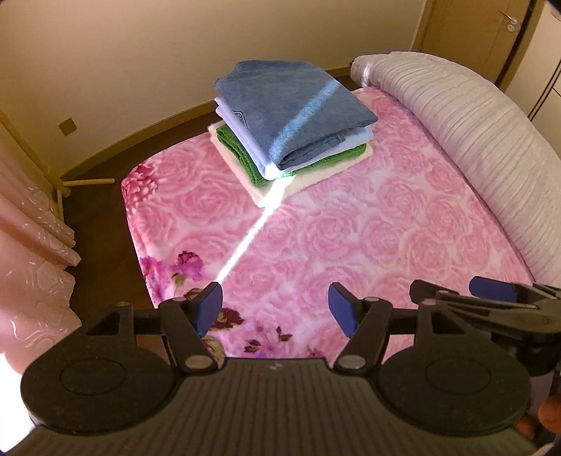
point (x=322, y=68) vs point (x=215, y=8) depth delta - 0.738 m
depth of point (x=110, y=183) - 1.250 m
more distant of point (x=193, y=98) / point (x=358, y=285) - point (x=193, y=98)
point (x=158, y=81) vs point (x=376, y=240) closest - point (x=376, y=240)
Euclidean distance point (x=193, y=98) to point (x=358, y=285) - 1.436 m
